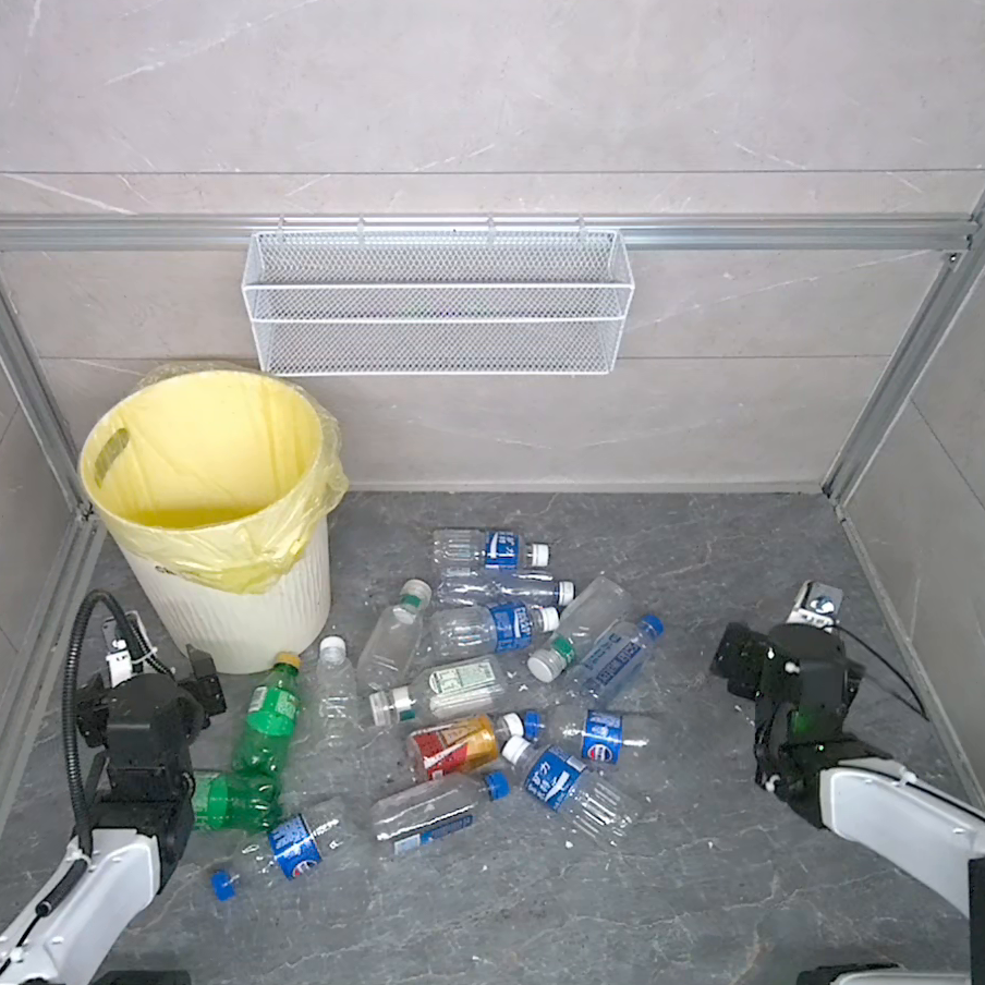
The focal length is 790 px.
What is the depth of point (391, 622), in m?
1.061
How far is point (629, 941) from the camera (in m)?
0.818
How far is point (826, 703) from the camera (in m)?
0.692
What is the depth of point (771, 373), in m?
1.106
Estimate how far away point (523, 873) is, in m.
0.864
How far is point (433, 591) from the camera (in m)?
1.072
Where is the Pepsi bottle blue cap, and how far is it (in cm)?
(294, 846), 82.7 cm
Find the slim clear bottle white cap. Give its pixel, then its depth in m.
(340, 727), 0.973 m
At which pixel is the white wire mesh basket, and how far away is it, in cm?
(499, 321), 95.2 cm
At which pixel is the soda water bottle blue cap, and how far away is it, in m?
(621, 651), 0.982 m
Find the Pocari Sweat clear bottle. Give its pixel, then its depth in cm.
(471, 629), 105.4 cm
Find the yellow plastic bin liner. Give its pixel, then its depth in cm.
(226, 476), 103.3 cm
